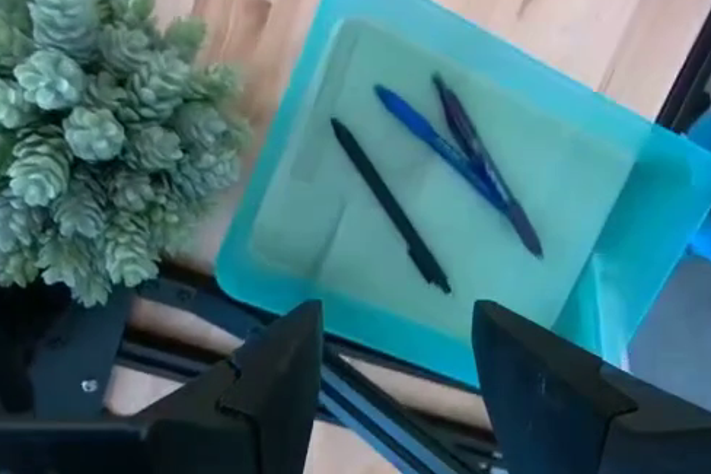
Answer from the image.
Query: Trimming the image from the bottom edge upward, which of the blue pen at (399, 108) or the black pen at (423, 258) stays visible longer?
A: the blue pen
B: the black pen
Result: A
Query: Tearing strips off a print of this image starting at its bottom, which of the black pen at (423, 258) or the blue pen at (399, 108) is torn away first?
A: the blue pen
B: the black pen
Result: B
